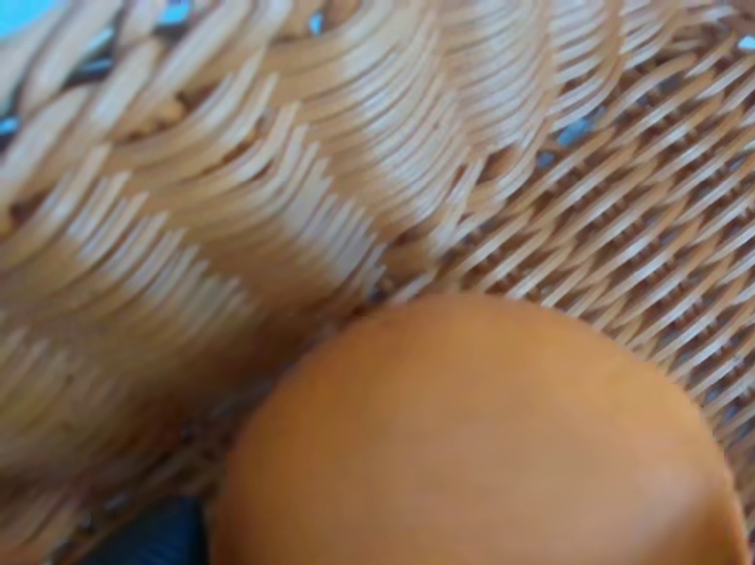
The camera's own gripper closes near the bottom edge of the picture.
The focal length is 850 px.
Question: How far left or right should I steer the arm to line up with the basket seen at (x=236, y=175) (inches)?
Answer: For the basket seen at (x=236, y=175): 1.3 inches to the left.

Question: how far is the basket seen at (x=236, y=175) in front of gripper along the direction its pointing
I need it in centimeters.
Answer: Approximately 1.3 centimeters.

